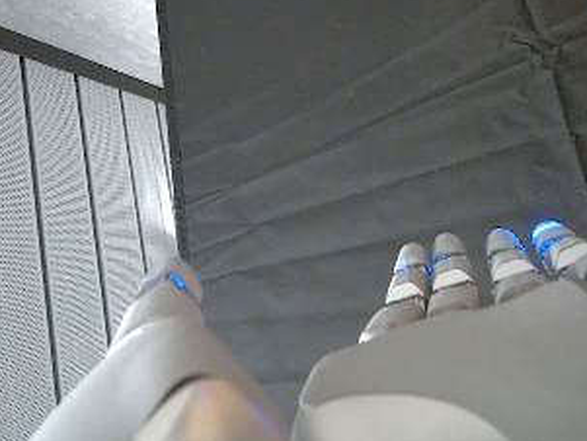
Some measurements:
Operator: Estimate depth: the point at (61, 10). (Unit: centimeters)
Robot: It's 151.0 cm away.
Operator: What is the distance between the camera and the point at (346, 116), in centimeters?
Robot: Depth: 76.9 cm.
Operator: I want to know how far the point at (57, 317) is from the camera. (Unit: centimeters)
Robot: The camera is 147.4 cm from the point at (57, 317).
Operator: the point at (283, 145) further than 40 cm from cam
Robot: Yes.
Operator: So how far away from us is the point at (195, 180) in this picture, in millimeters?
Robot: 968 mm or so.
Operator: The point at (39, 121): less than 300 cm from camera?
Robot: Yes.
